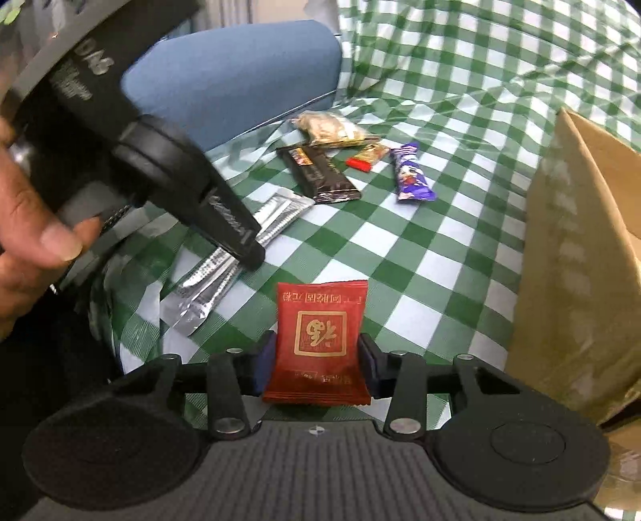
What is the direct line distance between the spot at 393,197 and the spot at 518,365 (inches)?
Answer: 8.0 inches
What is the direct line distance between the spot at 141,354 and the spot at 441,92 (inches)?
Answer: 23.3 inches
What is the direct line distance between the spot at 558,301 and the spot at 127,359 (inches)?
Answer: 11.1 inches
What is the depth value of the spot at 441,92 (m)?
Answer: 0.452 meters
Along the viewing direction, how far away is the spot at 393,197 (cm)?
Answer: 29.5 centimeters
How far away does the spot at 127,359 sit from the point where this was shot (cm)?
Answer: 17.4 centimeters
